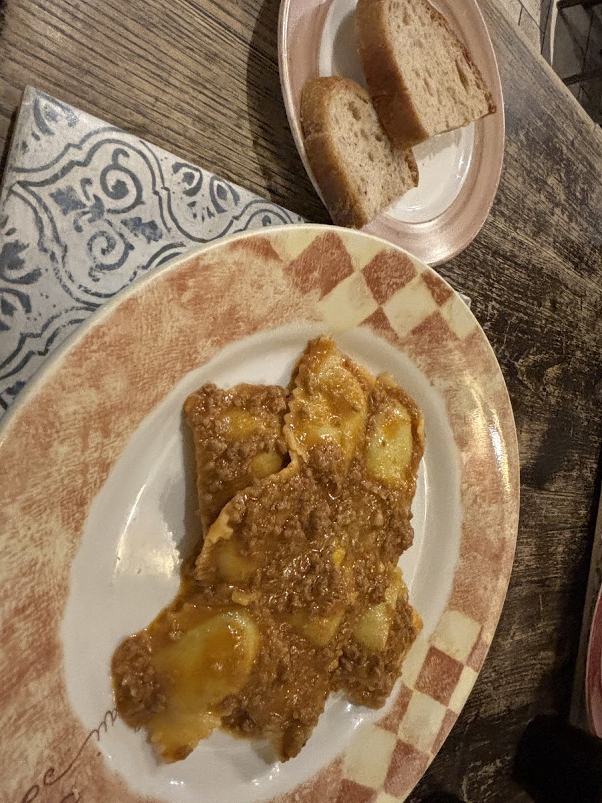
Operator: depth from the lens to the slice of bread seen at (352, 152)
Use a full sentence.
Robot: In this image, the depth of the slice of bread seen at (352, 152) is roughly 0.441m.
